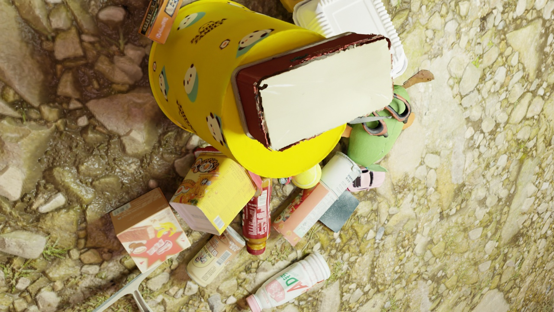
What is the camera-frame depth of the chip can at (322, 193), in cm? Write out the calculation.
Edges: (351, 159), (283, 234)
Actual size parallel to the image plane: about 21.6 cm
Size in pixels = sqrt((351 - 283)^2 + (234 - 159)^2) = 101 px
Focal length: about 400 px
Distance from the camera = focal length * actual size / size in pixels = 400 * 21.6 / 101 = 85.5 cm
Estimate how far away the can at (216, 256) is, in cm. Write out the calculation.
Edges: (237, 232), (192, 280)
Actual size parallel to the image plane: about 12.8 cm
Size in pixels = sqrt((237 - 192)^2 + (280 - 232)^2) = 66 px
Distance from the camera = focal length * actual size / size in pixels = 400 * 12.8 / 66 = 77.6 cm
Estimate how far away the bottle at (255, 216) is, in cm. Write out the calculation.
Edges: (262, 178), (260, 254)
Actual size parallel to the image plane: about 15.2 cm
Size in pixels = sqrt((262 - 260)^2 + (254 - 178)^2) = 76 px
Distance from the camera = focal length * actual size / size in pixels = 400 * 15.2 / 76 = 80.0 cm
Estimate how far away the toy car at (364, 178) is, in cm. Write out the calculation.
Edges: (347, 189), (385, 172)
Actual size parallel to the image plane: about 9.7 cm
Size in pixels = sqrt((385 - 347)^2 + (189 - 172)^2) = 42 px
Distance from the camera = focal length * actual size / size in pixels = 400 * 9.7 / 42 = 92.4 cm
